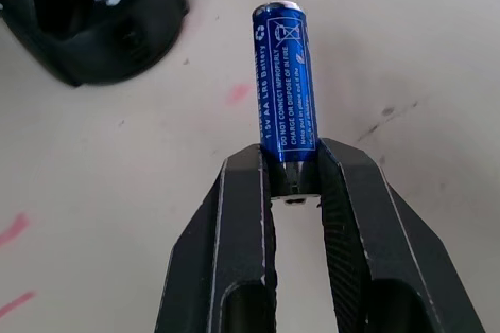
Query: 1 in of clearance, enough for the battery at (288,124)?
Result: yes
